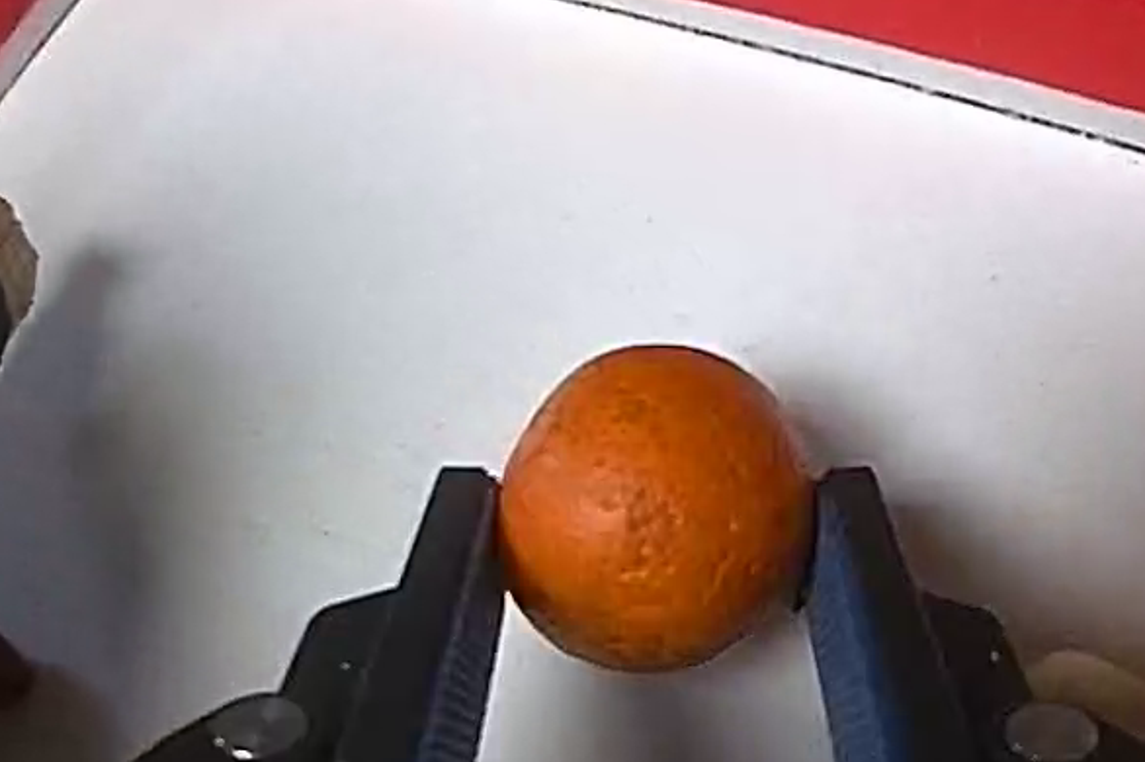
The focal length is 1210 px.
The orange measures one inch across.
